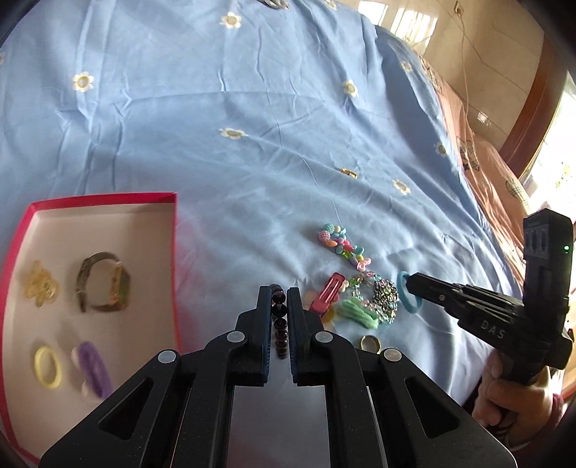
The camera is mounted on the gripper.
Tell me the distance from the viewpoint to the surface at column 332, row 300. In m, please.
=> Roughly 0.207 m.
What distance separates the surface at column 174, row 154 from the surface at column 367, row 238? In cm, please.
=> Around 29.0 cm, point to point.
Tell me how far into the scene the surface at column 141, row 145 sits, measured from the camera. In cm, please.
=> 27.3 cm from the camera.
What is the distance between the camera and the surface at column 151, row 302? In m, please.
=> 0.160 m or so.
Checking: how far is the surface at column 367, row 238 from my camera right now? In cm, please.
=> 27.8 cm, roughly.
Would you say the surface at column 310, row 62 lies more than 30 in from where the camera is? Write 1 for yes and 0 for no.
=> 0
